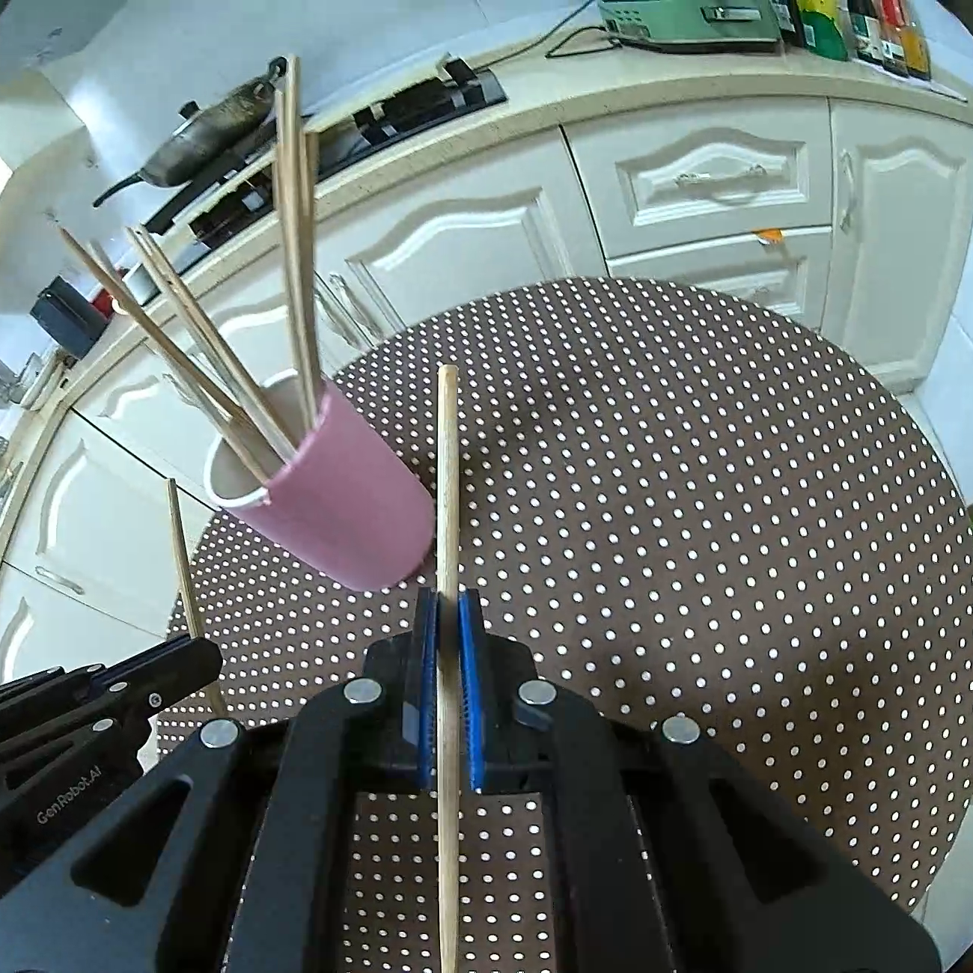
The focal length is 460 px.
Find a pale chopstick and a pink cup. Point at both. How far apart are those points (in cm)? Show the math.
Pale chopstick: at (447, 376), depth ~ 13.8 cm
Pink cup: at (347, 508), depth ~ 20.5 cm
Gap in the image plane ~ 6.2 cm
Depth gap = 20.5 - 13.8 = 6.7 cm
Total distance = sqrt(gap in the image plane**2 + depth gap**2) = sqrt(6.2**2 + 6.7**2) = 9.1 cm
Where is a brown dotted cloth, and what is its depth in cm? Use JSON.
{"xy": [709, 522], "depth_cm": 19.5}
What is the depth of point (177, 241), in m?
0.96
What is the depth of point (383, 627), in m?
0.25
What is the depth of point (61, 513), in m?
0.80
